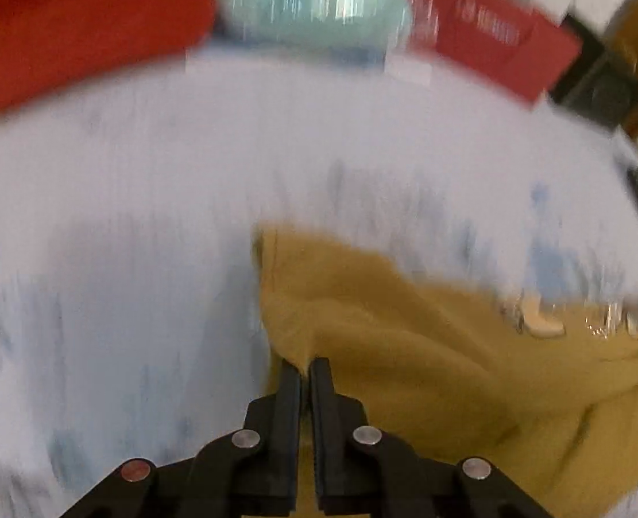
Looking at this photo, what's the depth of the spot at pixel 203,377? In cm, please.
19.4
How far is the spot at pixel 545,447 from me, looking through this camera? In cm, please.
15.1
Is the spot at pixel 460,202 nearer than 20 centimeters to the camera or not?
no
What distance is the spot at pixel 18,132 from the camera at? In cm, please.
23.0
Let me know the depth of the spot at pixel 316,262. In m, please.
0.162
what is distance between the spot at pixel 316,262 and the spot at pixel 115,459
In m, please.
0.164
